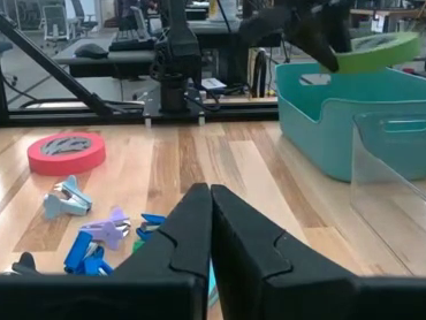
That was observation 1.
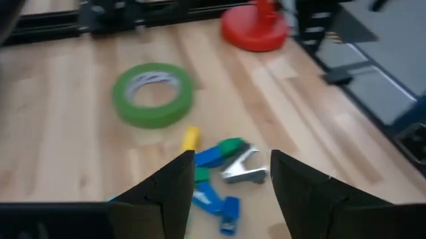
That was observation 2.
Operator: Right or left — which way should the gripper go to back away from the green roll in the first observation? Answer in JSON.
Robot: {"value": "left"}
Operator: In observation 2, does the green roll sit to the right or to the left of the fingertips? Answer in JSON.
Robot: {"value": "left"}
